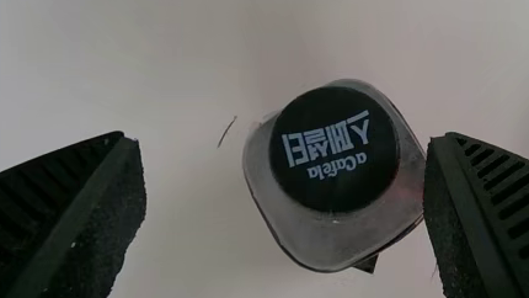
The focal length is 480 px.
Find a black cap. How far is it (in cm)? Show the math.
Position in the image: (334, 143)
Opposite edges: (270, 149), (397, 149)
Size in pixels = 397 − 270 = 127 px
True size ≈ 3.9 cm
Distance from the camera = focal length × true size / size in pixels = 480 × 3.9 / 127 = 14.7 cm
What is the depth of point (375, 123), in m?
0.15
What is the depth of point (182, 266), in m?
0.29
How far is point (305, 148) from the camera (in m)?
0.14
